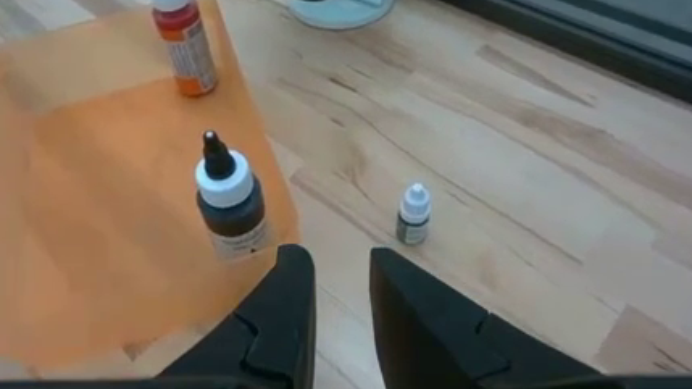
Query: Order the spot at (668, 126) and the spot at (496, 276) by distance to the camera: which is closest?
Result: The spot at (496, 276).
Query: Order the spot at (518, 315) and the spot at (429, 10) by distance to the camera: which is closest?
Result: The spot at (518, 315).
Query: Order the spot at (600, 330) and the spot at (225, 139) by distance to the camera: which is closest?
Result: The spot at (600, 330).
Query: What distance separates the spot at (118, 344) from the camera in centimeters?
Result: 30.2 centimetres.
